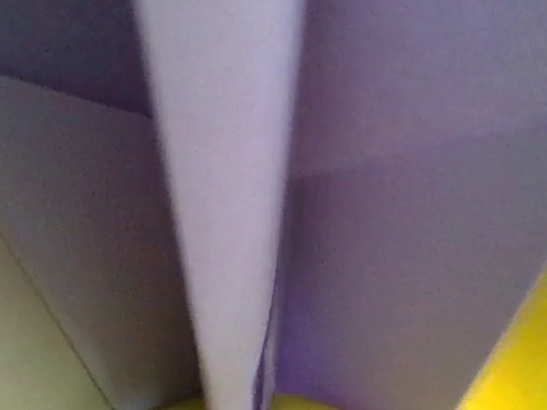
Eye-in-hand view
(1) From this vantage point, how far off is the surface at (x=213, y=314) (centimeters)?
Solution: 6.2 cm
(2) distance from camera to the surface at (x=232, y=267) (centimeters)?
Solution: 6.2 cm
(3) How far is the surface at (x=304, y=240) from where the picture was taken (centimeters)?
Solution: 7.0 cm
(4) If I'm looking through this camera, how far away is the surface at (x=36, y=60) (centimeters)?
Solution: 5.3 cm
(5) How far is the surface at (x=126, y=190) from me, looking through this camera (centimeters)?
Solution: 6.1 cm
(6) Give me the direct distance from the surface at (x=36, y=60) to the surface at (x=97, y=290). Answer in centimeters.
Solution: 2.7 cm
(7) Camera-to-surface at (x=518, y=277) range (centimeters)?
Solution: 6.6 cm
